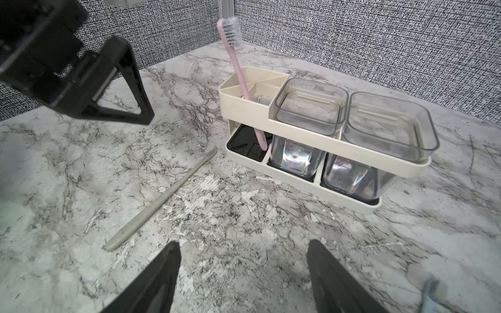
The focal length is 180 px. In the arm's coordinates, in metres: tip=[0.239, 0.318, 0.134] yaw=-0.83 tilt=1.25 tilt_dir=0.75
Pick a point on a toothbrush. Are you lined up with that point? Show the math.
Toothbrush: at (228, 27)
Spot straight below the gripper: (247, 293)
Gap right in the image: about -0.013 m
Gap up in the image: about 0.147 m
Image right, in the arm's axes = (cos(yaw), sin(yaw)) = (cos(-0.83), sin(-0.83)) = (0.675, -0.738)
Image up, in the arm's axes = (-sin(yaw), cos(yaw)) = (0.738, 0.675)
Move = gap right * image right + gap up * image up = -0.013 * (0.675, -0.738) + 0.147 * (0.738, 0.675) = (0.100, 0.109) m
Goal = tip + move = (0.239, 0.318) + (0.100, 0.109) = (0.339, 0.427) m
Distance to move = sqrt(0.100^2 + 0.109^2) = 0.148 m
Lined up (within 0.02 m)? 0.148 >= 0.02, so no
